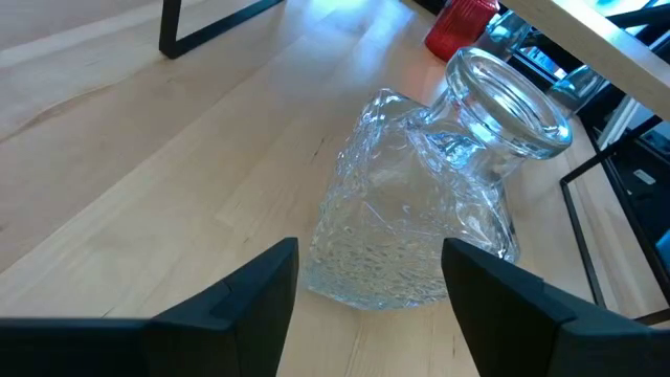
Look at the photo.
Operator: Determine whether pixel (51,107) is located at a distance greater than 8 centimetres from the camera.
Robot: Yep
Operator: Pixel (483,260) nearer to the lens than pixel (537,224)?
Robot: Yep
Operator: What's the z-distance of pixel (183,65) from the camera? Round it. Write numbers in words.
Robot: Twenty-three centimetres
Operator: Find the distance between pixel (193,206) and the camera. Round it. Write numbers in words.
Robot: Seventeen centimetres
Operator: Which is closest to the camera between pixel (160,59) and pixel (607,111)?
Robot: Pixel (160,59)
